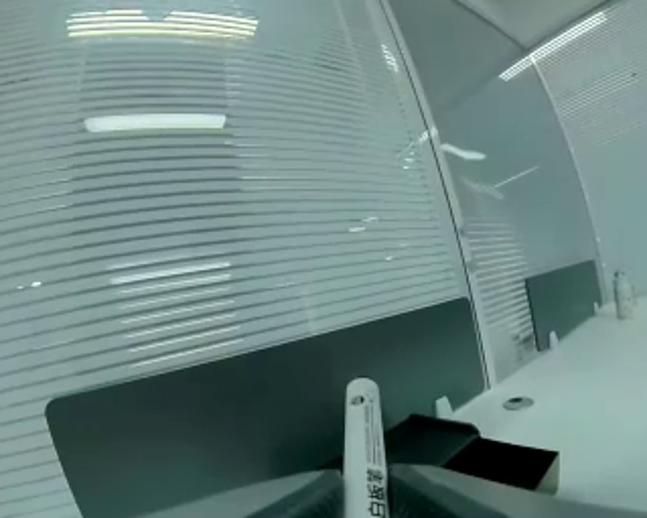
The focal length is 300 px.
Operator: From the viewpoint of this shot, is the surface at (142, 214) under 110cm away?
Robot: yes
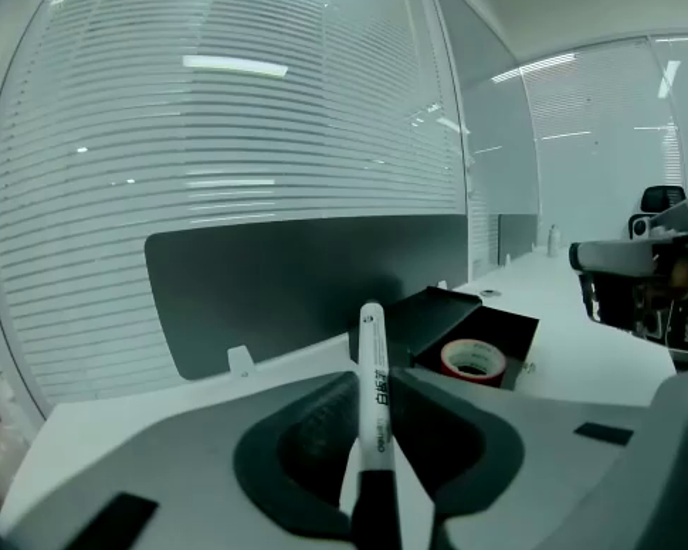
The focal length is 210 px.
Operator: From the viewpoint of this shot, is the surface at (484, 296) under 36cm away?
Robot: no
